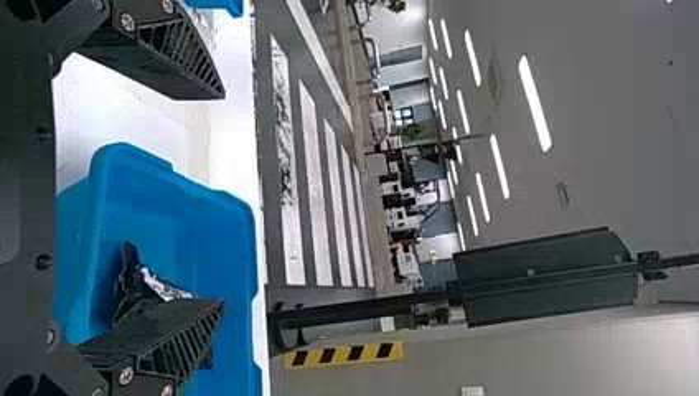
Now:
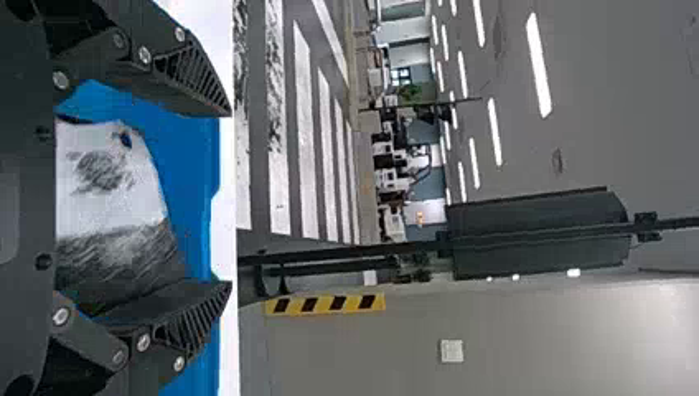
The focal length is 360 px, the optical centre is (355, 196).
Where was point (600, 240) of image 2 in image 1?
[607, 280]
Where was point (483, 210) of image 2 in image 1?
[488, 256]
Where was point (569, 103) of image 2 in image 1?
[568, 137]
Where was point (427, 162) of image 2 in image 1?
[436, 198]
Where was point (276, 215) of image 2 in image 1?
[290, 266]
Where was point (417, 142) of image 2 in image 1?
[425, 179]
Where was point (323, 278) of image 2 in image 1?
[340, 325]
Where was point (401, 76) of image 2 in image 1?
[404, 116]
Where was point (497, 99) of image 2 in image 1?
[498, 135]
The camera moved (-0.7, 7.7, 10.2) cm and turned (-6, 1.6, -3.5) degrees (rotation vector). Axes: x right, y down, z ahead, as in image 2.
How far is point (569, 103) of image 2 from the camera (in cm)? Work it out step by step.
In image 1: (568, 137)
Lens distortion: small
With the camera's turn undone = (568, 137) rotated by (6, -1.6, 3.5) degrees = (563, 112)
Disparity in y = 112 - 103 = 9 px, too small to triangulate
Estimated depth ~ 366.4 cm
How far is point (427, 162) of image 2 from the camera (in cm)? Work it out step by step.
In image 1: (436, 198)
Lens distortion: small
With the camera's turn undone = (436, 198) rotated by (6, -1.6, 3.5) degrees = (427, 165)
Disparity in y = 165 - 162 = 3 px, too small to triangulate
Estimated depth ~ 942.9 cm
